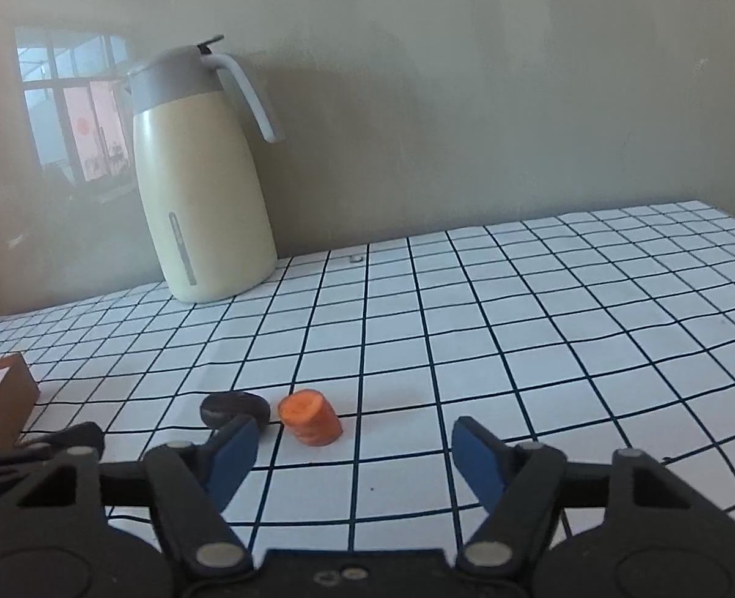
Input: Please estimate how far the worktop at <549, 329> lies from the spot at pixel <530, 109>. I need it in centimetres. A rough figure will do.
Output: 31 centimetres
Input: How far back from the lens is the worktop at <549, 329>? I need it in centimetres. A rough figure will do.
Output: 30 centimetres
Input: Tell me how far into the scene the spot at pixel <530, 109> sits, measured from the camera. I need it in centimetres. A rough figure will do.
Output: 49 centimetres
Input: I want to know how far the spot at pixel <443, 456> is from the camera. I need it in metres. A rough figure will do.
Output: 0.22 metres
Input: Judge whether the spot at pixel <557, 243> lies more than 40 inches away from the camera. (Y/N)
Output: N
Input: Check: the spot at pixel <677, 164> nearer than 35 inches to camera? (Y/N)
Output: Y
